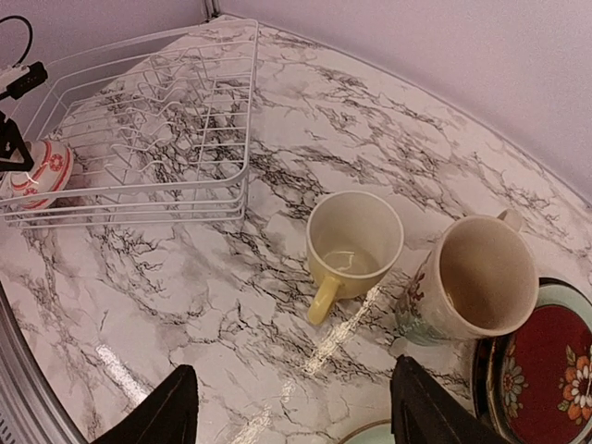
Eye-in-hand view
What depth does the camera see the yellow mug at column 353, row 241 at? About 31.9 centimeters from the camera.
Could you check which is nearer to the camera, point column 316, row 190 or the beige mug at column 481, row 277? the beige mug at column 481, row 277
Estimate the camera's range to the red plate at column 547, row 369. I'd estimate 23.4 centimeters.
